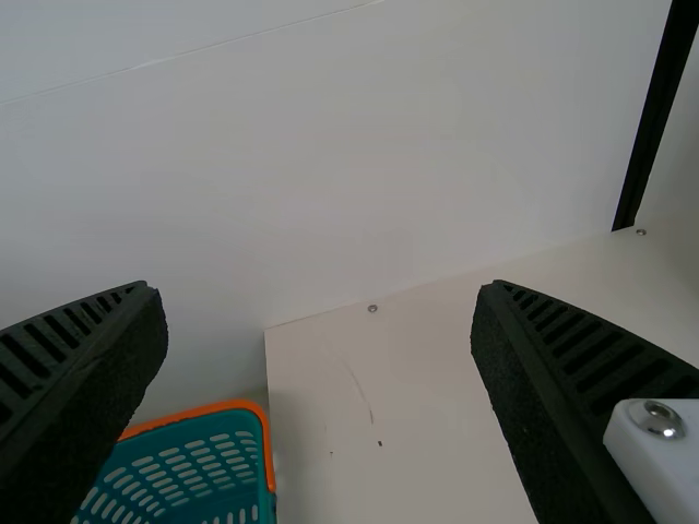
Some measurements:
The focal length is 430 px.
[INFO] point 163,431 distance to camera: 19.9 inches.
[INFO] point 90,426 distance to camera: 3.1 inches.
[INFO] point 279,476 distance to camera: 18.9 inches.
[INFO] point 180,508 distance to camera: 23.1 inches.
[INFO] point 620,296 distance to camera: 22.5 inches.
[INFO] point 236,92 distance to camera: 17.1 inches.
